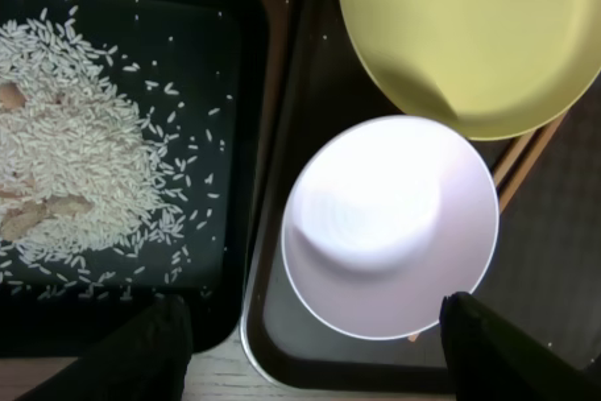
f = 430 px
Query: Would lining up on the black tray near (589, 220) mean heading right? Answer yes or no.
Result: Yes
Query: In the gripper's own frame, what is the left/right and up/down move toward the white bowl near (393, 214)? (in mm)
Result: 50 mm right and 73 mm down
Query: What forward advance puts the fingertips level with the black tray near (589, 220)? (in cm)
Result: 18.7 cm
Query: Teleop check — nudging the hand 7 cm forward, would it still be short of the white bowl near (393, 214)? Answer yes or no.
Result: Yes
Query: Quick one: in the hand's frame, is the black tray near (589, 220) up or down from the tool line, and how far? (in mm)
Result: 99 mm down
